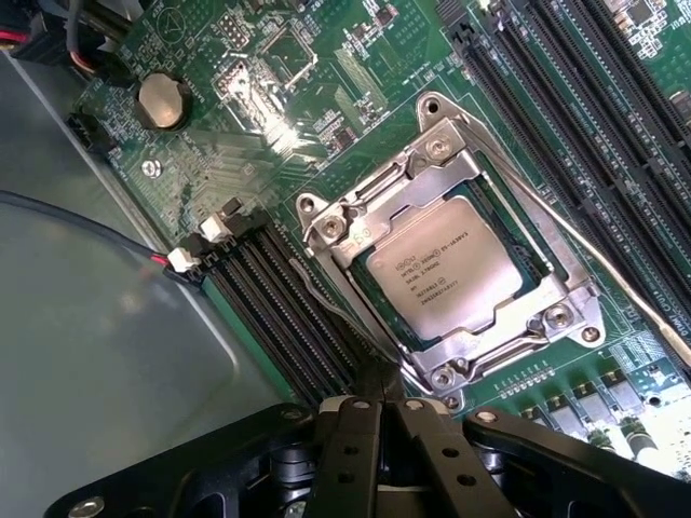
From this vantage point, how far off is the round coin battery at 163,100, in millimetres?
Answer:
163mm.
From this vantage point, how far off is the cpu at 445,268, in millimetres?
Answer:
147mm.
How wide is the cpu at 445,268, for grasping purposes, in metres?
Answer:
0.043m.
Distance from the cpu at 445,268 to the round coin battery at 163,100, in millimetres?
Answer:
124mm.
